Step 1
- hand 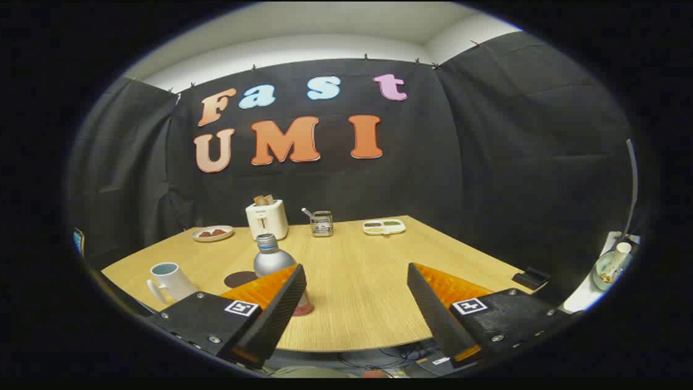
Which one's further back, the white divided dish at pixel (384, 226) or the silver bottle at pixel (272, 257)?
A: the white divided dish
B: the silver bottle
A
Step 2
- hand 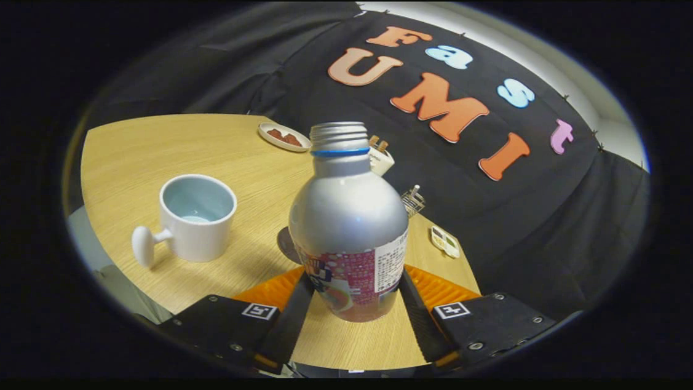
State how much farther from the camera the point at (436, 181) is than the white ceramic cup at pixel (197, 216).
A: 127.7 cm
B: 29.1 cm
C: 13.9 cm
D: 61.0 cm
D
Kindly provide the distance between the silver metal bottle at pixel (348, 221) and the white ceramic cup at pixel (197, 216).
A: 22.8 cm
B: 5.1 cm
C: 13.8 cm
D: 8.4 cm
A
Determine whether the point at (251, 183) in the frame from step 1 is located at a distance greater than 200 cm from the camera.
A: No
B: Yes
A
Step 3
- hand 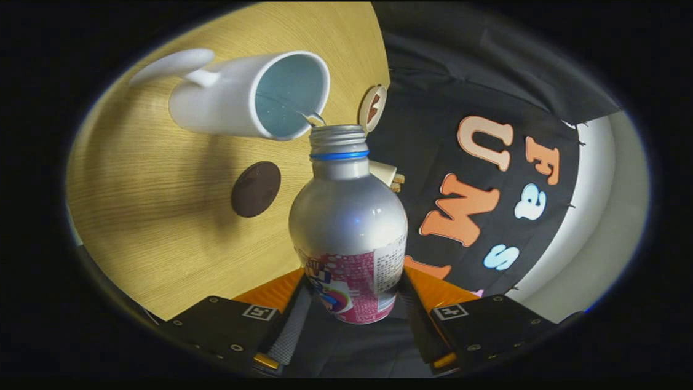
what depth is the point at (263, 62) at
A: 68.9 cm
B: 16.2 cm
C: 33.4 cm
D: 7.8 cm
D
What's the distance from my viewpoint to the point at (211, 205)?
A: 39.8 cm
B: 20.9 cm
B
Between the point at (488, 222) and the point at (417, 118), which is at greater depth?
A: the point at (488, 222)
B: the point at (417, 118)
B
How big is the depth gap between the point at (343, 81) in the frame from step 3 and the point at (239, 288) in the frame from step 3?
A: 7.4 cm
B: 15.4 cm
A
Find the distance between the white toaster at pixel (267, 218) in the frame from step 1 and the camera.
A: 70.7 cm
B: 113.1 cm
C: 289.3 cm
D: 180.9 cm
A
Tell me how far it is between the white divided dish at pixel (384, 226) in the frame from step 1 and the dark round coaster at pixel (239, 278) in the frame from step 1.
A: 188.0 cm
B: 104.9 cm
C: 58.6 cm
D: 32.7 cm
C
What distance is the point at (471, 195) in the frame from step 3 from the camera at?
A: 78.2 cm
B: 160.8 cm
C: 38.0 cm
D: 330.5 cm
A
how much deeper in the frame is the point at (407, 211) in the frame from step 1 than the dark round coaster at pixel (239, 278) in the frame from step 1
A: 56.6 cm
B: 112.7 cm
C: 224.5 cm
A
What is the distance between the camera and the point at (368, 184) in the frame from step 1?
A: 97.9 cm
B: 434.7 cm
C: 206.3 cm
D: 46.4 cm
A
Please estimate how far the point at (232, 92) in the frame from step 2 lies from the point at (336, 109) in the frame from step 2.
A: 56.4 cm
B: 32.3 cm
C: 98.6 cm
A
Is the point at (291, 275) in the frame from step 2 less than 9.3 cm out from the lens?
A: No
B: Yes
A
